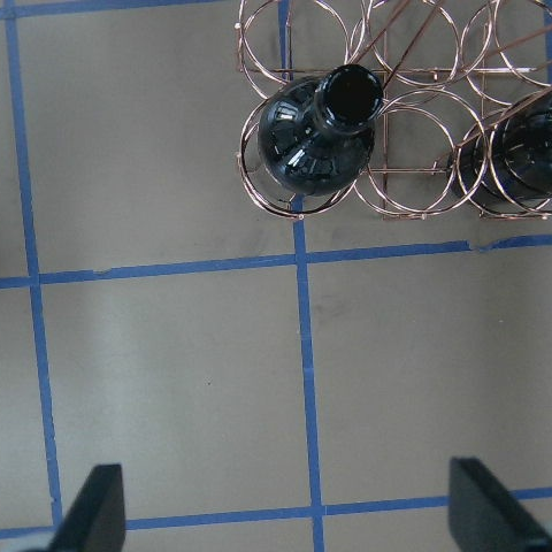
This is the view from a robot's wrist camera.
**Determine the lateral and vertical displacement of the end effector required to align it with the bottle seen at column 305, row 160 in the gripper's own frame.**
2.4 centimeters to the right, 11.2 centimeters up

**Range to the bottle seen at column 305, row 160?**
about 30.8 centimeters

